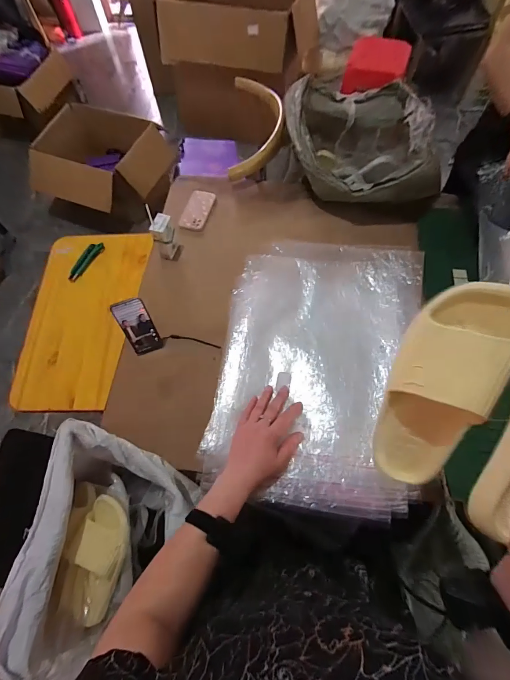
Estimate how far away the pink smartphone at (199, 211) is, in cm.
102.6
